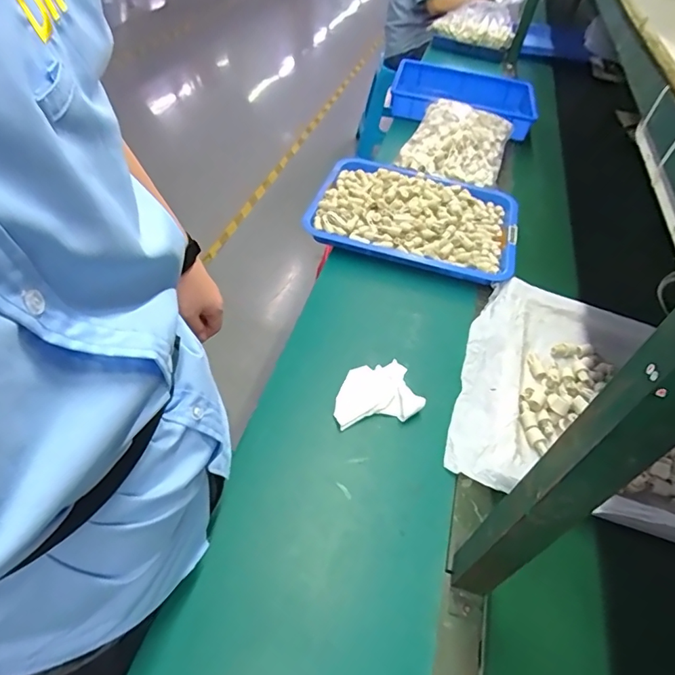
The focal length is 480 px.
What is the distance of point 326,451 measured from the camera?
675 mm

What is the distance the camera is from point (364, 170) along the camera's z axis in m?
1.167

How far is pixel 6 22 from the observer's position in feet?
0.620

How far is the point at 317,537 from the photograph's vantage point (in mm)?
600

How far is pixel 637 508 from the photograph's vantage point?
0.645 metres

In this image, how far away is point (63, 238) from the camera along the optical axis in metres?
0.223

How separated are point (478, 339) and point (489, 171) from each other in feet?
1.826

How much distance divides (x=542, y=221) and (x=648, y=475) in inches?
33.59

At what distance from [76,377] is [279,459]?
0.434 m

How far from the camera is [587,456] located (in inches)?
13.31

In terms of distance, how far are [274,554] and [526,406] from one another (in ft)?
1.423

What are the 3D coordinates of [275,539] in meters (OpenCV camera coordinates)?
(-0.077, 0.252, 0.599)

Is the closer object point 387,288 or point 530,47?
point 387,288

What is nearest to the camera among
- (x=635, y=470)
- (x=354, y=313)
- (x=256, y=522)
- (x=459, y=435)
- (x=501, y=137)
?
(x=635, y=470)

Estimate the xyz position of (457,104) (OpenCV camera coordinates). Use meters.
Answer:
(0.332, -0.648, 1.334)

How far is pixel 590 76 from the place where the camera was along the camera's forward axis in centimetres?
211.3

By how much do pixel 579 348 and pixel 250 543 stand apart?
63.0 centimetres

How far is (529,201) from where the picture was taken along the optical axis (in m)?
1.400

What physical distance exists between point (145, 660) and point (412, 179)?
1.035m

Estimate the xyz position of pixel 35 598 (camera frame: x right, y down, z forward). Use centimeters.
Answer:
(-19.2, 16.5, 30.5)

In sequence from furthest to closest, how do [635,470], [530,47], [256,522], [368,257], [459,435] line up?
[530,47], [368,257], [459,435], [256,522], [635,470]

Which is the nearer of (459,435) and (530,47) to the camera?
(459,435)
